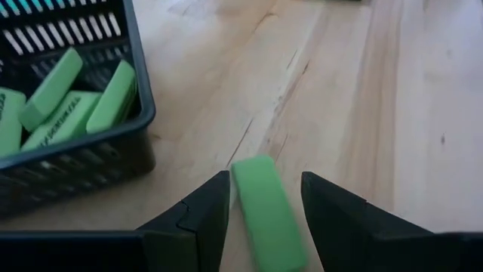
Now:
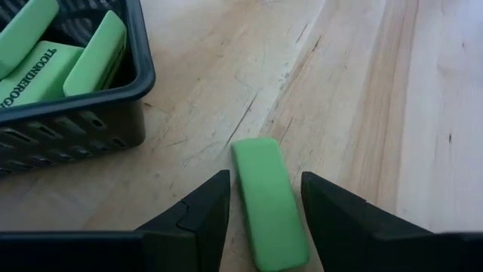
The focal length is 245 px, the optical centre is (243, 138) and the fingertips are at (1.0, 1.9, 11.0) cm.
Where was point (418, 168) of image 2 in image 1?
[412, 171]
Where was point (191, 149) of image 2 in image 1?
[196, 171]
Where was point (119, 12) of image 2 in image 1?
[130, 60]
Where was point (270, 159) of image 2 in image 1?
[267, 174]
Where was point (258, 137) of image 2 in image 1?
[256, 155]
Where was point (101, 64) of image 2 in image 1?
[116, 105]
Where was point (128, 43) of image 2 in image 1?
[137, 85]
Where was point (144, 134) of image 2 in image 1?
[154, 161]
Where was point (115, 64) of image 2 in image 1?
[128, 104]
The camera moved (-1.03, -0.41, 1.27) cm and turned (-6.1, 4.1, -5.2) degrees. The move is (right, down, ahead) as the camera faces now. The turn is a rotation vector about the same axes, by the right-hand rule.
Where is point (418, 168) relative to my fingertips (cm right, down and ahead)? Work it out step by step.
In image 1: (412, 171)
Lens distortion: small
Without the rotation = (412, 171) rotated by (6.1, -4.1, 5.2) degrees = (383, 157)
Shift in x = 383 - 418 = -35 px
Pixels from centre = 383 - 243 = 140 px
Depth = (focal length × move right - pixels from centre × move ahead) / shift = (245 × (-1.03) - 140 × 1.27) / (-35) = (-252.35 - 177.8) / (-35) = -430.15 / (-35) = 12.3 cm
Right of the camera = (x - centre x) × depth / focal length = (418 - 243) × 12.3 / 245 = 8.8 cm
Down from the camera = (y - centre y) × depth / focal length = (168 - 138) × 12.3 / 245 = 1.5 cm
From the fingertips = (right, down, depth) - fingertips = (8.8, 1.5, 12.3) - (1.0, 1.9, 11.0) = (7.8, -0.4, 1.3) cm
Would closing now pinch that exact spot? no
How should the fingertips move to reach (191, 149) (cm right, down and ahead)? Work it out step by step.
In image 1: (196, 171)
Lens distortion: small
Without the rotation = (196, 171) rotated by (6.1, -4.1, 5.2) degrees = (176, 140)
Shift in x = 176 - 191 = -15 px
Pixels from centre = 176 - 243 = -67 px
Depth = (focal length × move right - pixels from centre × move ahead) / shift = (245 × (-1.03) - (-67) × 1.27) / (-15) = (-252.35 - (-85.09)) / (-15) = -167.26 / (-15) = 11.2 cm
Right of the camera = (x - centre x) × depth / focal length = (191 - 243) × 11.2 / 245 = -2.4 cm
Down from the camera = (y - centre y) × depth / focal length = (149 - 138) × 11.2 / 245 = 0.5 cm
From the fingertips = (right, down, depth) - fingertips = (-2.4, 0.5, 11.2) - (1.0, 1.9, 11.0) = (-3.4, -1.4, 0.2) cm
Would closing now pinch that exact spot? maybe
